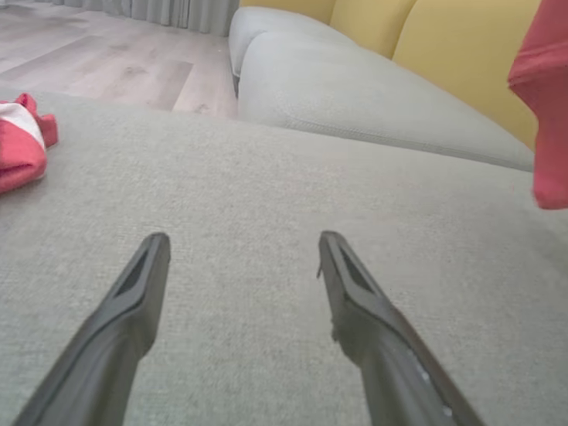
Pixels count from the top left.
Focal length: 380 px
### Please report how much more distance separates the camera from the spot at pixel (126, 13) than from the spot at pixel (268, 243). No need to be exact. Say it as you would aloud.
one hundred seventeen inches

### The spot at pixel (462, 145) is how far from the camera? No need to be exact. Say it as you would aloud.
twenty-eight inches

### Camera-to-spot at pixel (466, 163) range? No need to be exact. Say it as you would aloud.
nineteen inches

